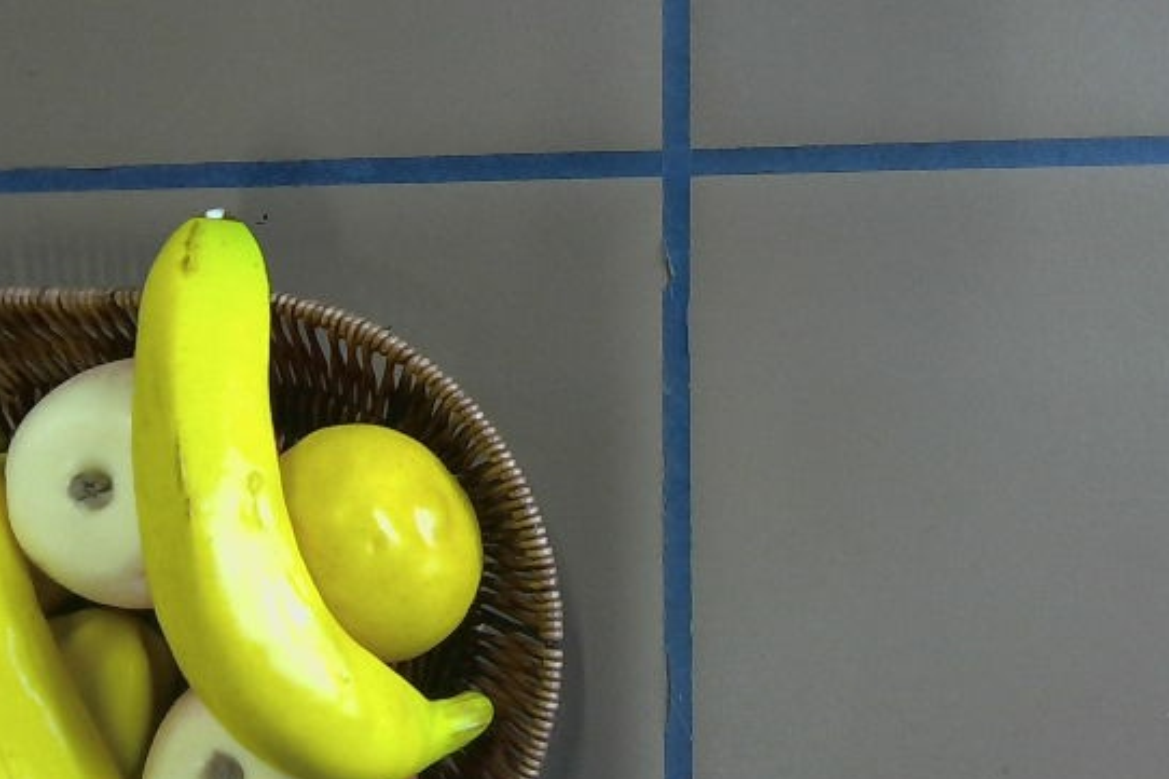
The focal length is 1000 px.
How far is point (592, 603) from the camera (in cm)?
36.5
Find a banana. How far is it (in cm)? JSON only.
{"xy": [259, 648], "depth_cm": 26.2}
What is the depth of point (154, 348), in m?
0.285
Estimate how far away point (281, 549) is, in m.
0.274
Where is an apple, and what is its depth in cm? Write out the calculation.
Location: (67, 467)
Opposite edges: (66, 380), (82, 596)
Size in pixels = sqrt((82 - 66)**2 + (596 - 380)**2) = 217 px
Real size ~ 6.7 cm
Distance = focal length * real size / size in pixels = 1000 * 6.7 / 217 = 30.9 cm
